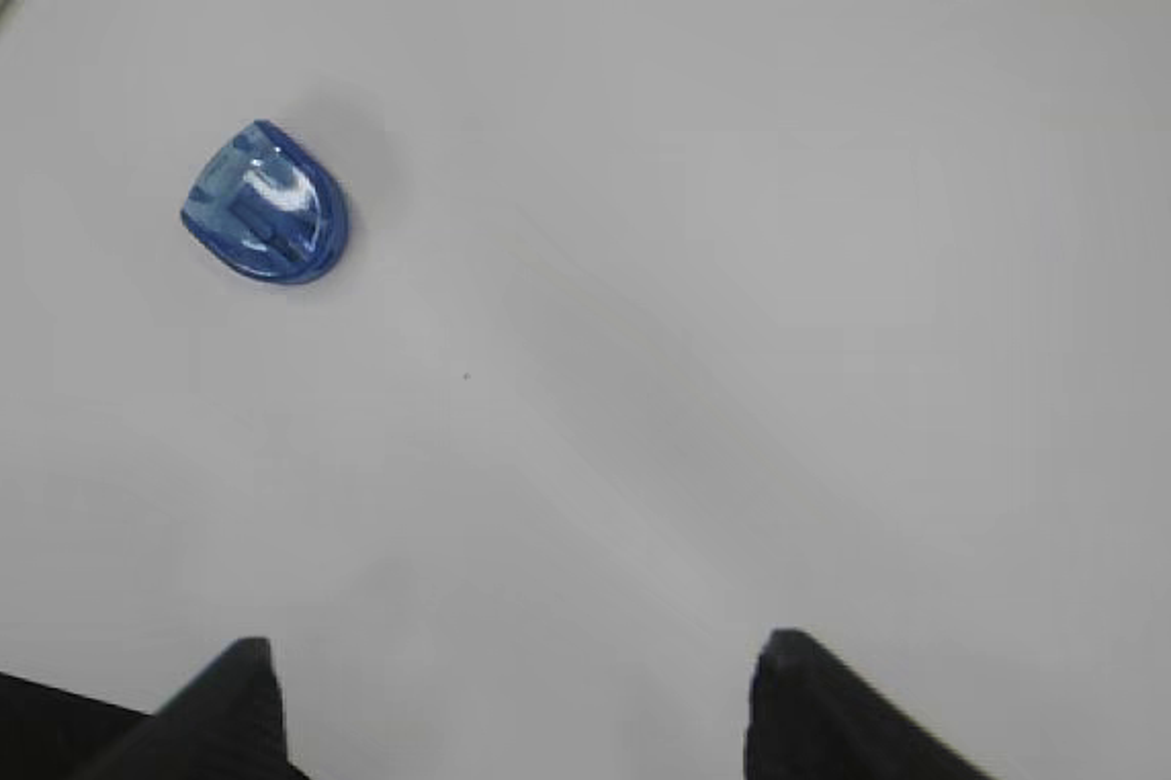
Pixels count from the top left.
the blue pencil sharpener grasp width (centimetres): 4.1
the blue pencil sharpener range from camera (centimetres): 26.6
